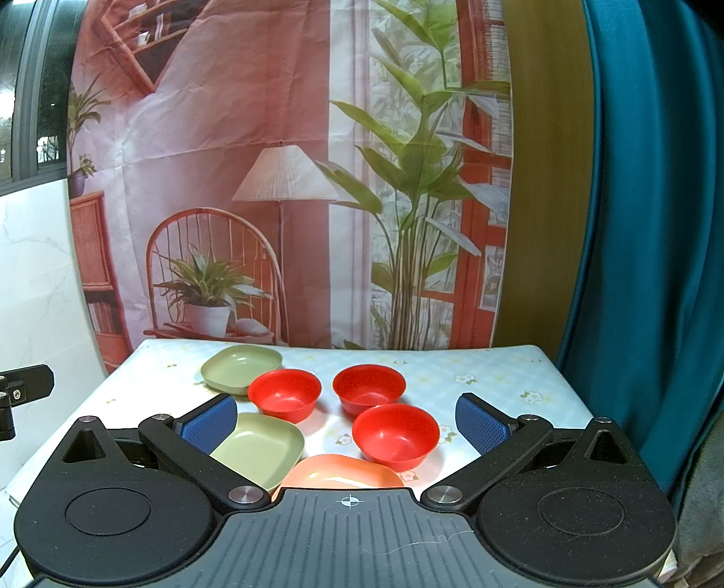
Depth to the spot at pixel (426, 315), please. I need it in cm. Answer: I'd estimate 77.0 centimetres.
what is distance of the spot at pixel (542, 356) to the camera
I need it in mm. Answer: I'd say 688 millimetres.
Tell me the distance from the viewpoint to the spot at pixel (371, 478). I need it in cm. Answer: Roughly 39.1 centimetres from the viewpoint.
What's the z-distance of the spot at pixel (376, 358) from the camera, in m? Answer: Estimated at 0.723 metres.
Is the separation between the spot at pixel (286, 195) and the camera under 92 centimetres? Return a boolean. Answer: true
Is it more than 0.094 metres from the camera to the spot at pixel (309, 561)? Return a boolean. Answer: false
